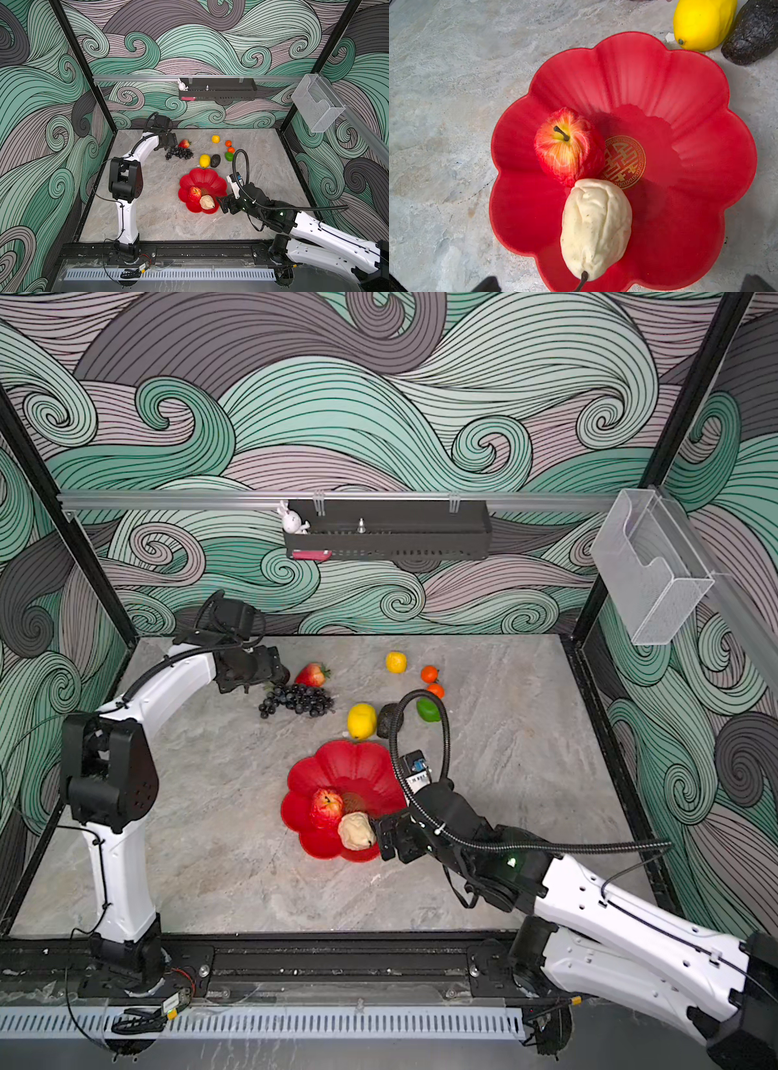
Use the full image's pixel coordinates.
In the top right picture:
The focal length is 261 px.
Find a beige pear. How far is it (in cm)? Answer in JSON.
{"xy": [596, 226], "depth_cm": 19.5}
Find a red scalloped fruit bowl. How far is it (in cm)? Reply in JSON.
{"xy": [680, 105], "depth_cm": 28.8}
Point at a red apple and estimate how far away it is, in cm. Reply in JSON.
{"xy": [567, 146], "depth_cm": 23.3}
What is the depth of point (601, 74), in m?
0.31
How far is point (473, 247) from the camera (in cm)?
28.7
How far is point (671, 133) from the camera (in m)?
0.29
